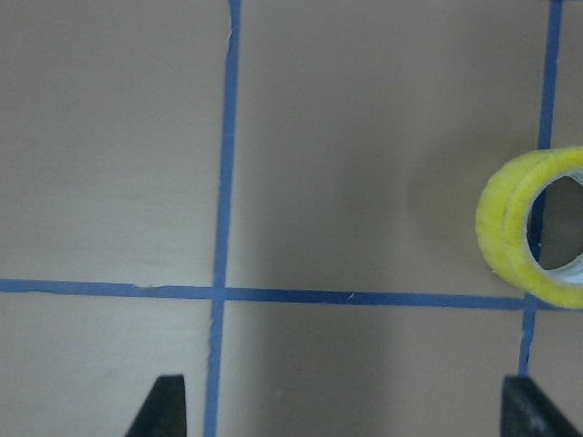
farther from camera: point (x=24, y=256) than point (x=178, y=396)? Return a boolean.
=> true
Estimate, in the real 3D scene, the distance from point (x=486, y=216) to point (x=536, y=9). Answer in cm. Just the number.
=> 16.4
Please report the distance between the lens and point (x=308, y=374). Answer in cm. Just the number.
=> 43.0
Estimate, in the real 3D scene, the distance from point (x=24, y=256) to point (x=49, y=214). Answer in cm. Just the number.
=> 4.0
